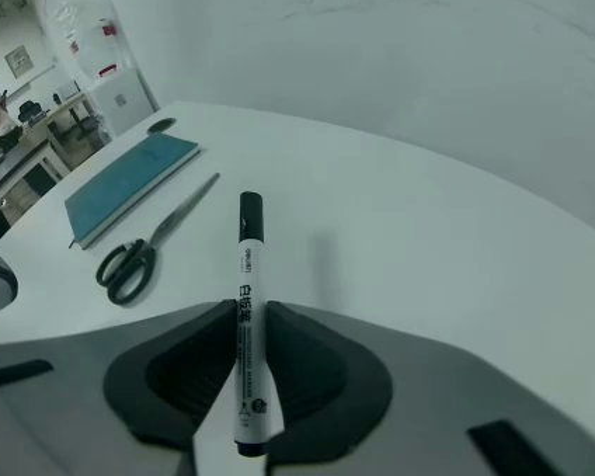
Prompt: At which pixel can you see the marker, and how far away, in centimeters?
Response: 250,250, 13cm

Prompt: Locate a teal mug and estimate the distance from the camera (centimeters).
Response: I don't see the teal mug anywhere in the frame.

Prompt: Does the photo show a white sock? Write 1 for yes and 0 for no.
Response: 0

